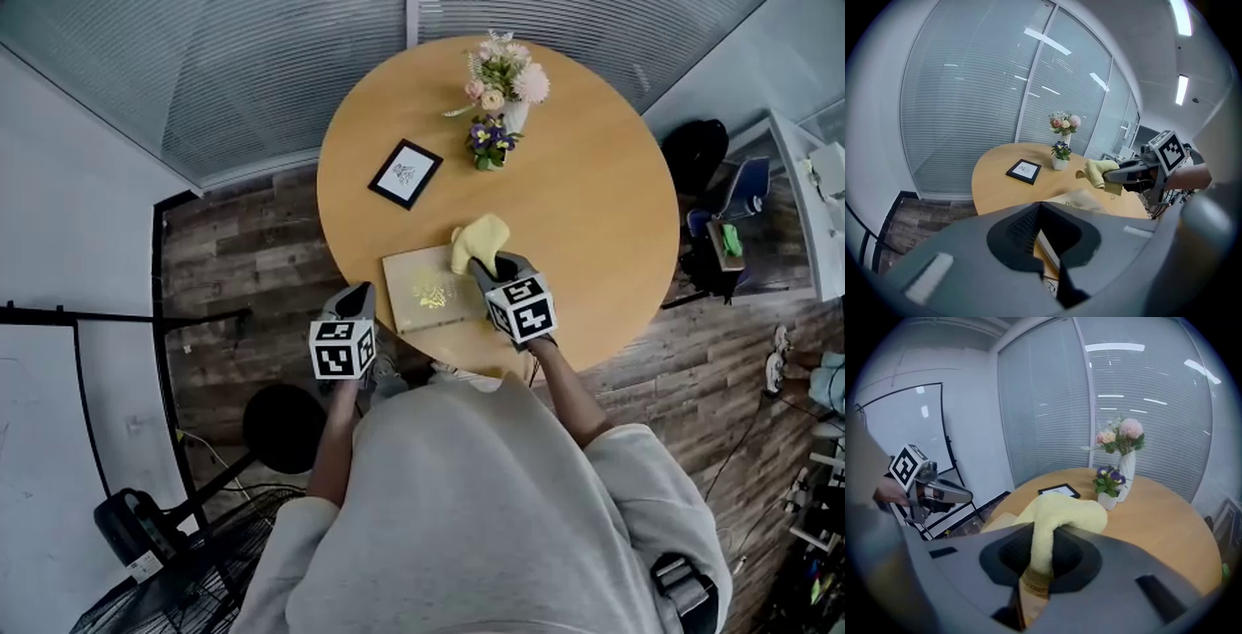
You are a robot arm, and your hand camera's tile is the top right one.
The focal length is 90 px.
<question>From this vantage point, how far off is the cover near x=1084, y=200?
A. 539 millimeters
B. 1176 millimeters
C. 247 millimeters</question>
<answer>C</answer>
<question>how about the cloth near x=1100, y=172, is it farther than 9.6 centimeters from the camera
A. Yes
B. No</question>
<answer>A</answer>
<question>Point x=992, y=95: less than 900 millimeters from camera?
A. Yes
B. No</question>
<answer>A</answer>
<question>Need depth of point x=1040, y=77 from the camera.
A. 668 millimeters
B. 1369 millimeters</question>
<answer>A</answer>
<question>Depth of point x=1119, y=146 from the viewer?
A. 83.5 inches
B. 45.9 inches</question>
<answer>A</answer>
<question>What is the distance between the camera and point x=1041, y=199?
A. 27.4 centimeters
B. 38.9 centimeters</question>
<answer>A</answer>
